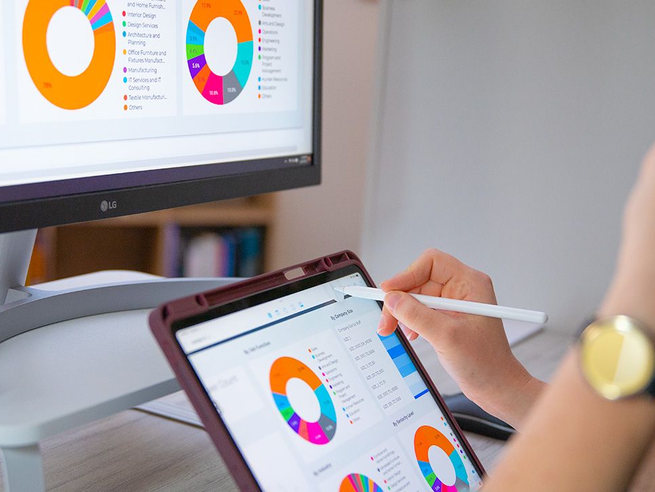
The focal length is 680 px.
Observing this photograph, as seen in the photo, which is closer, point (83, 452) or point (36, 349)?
point (36, 349)

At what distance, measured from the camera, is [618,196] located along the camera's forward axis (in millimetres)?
997

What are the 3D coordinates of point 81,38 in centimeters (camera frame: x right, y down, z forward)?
(-18, -15, 49)

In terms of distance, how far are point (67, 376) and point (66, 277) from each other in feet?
5.64

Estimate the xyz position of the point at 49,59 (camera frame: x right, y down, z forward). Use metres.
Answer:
(-0.20, -0.13, 0.48)

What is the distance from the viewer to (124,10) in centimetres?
52

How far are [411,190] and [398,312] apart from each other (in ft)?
2.25

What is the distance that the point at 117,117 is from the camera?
525 mm

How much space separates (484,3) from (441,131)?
0.21 m

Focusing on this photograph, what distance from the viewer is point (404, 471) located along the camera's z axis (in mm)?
480

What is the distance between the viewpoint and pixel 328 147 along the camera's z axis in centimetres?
233

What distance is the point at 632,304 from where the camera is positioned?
324mm

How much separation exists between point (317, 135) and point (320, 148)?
31 mm

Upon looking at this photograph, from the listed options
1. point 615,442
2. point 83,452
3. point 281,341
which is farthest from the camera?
point 83,452

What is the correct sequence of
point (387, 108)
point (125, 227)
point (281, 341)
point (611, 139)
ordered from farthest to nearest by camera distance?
point (125, 227)
point (387, 108)
point (611, 139)
point (281, 341)

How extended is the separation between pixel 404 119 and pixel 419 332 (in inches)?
27.4

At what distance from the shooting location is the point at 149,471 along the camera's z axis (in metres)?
0.59

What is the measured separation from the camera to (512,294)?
1111 millimetres

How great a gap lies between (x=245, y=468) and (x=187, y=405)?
1.14 ft

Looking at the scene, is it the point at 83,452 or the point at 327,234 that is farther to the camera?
the point at 327,234

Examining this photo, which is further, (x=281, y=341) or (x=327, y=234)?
(x=327, y=234)

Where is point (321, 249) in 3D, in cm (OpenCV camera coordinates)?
(-2, 1, 245)

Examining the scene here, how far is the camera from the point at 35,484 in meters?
0.41
